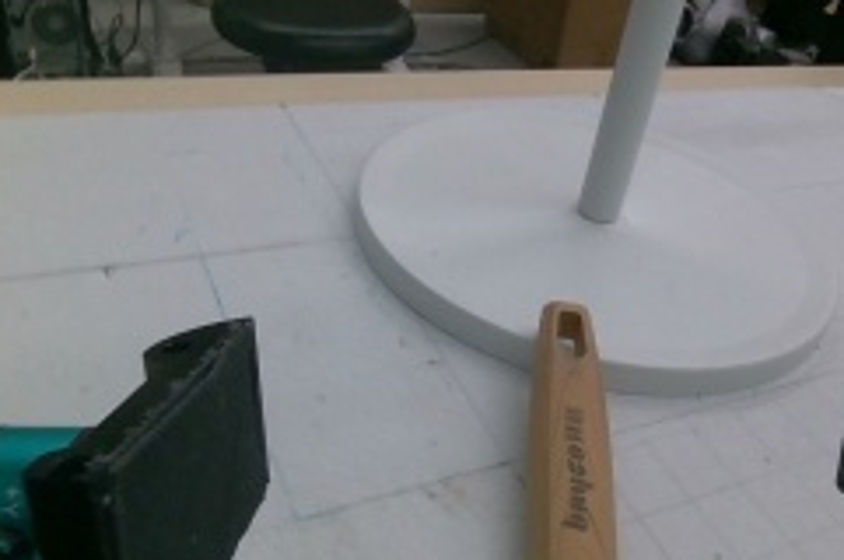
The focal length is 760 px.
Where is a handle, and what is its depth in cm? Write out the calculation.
Location: (569, 477)
Edges: (530, 502), (611, 502)
Size in the image = 611 - 530 = 81 px
True size ≈ 2.0 cm
Distance = focal length · true size / size in the image = 760 · 2.0 / 81 = 18.8 cm
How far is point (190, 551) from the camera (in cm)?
7.7
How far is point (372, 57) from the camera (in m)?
1.144
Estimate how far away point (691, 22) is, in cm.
238.8
